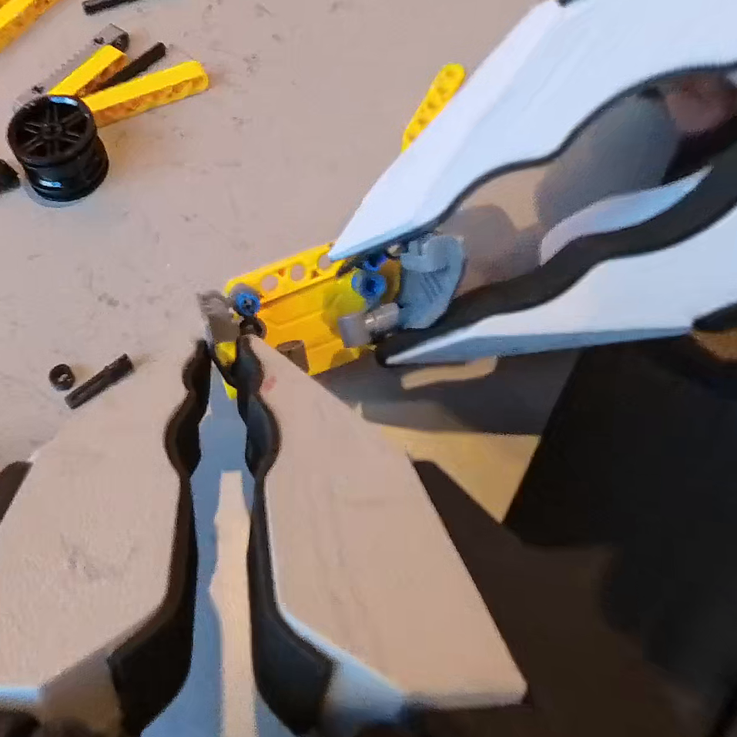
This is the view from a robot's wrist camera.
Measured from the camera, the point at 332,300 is 6 inches away.
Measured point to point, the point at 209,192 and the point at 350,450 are 6 inches apart.
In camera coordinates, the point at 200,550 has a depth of 6 inches.
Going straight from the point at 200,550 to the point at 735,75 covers 6 inches.
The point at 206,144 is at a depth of 9 inches.
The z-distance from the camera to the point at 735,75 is 6 inches.
